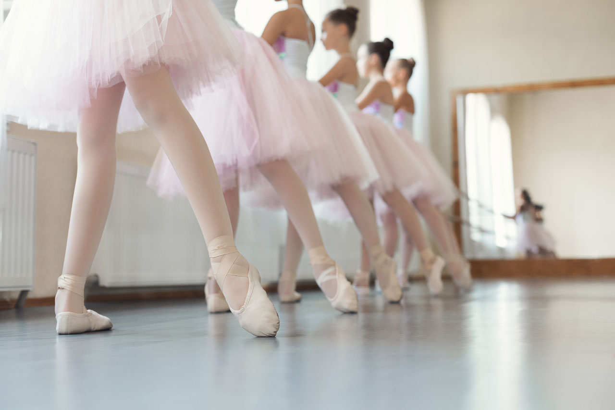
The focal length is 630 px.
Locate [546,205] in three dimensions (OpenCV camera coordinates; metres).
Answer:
(2.44, 0.00, 6.43)

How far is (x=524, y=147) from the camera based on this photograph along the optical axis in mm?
6559

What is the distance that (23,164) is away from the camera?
210 centimetres

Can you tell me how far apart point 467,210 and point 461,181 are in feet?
1.02

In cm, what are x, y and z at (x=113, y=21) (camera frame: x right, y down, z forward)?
(-34, -32, 110)

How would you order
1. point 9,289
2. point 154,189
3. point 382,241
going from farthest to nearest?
point 382,241, point 154,189, point 9,289

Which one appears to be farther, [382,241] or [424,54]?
[424,54]

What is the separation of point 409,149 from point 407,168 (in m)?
0.31

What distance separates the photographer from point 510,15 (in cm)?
677

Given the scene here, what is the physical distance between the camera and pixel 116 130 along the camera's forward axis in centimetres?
133

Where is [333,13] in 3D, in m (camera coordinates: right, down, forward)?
(0.11, -0.84, 2.77)

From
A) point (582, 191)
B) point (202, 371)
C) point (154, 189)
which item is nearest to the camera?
point (202, 371)

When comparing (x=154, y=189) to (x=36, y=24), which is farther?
(x=154, y=189)

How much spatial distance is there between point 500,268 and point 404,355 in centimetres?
603

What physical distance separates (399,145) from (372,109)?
41cm

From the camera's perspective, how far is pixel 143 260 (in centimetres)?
257

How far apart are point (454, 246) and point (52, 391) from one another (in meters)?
3.27

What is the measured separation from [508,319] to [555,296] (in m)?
1.09

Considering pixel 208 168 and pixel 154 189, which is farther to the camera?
pixel 154 189

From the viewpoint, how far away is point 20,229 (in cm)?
208

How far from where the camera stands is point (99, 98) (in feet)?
4.01

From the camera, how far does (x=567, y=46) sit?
6555mm

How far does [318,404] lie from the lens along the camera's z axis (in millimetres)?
552
